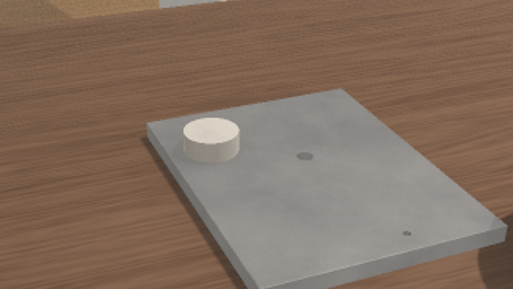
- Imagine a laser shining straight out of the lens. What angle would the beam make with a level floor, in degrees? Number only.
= 29
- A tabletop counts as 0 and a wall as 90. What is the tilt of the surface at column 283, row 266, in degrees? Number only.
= 0
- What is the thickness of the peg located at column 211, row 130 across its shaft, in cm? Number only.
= 4
